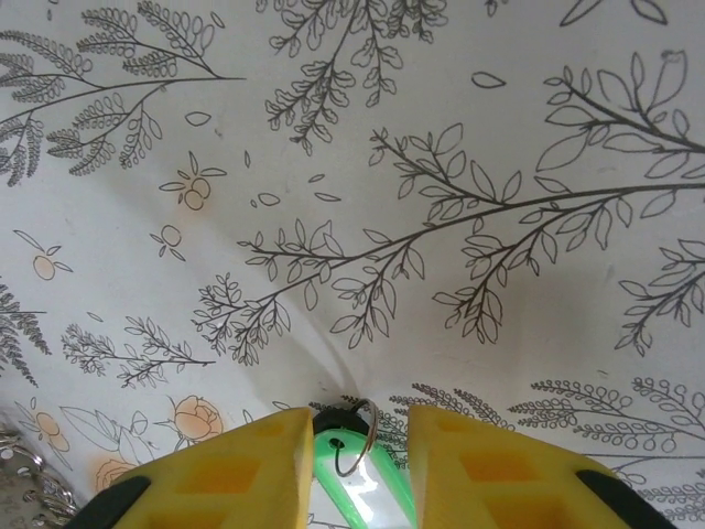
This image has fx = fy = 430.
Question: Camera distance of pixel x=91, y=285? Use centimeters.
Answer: roughly 12.4 centimeters

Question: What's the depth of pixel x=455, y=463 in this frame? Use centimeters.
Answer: roughly 6.7 centimeters

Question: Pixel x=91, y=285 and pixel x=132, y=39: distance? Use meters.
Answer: roughly 0.069 meters

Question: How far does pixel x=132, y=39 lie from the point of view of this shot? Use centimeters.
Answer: roughly 9.3 centimeters

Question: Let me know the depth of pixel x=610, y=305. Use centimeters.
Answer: roughly 7.9 centimeters

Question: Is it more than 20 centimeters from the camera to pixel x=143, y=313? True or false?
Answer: false

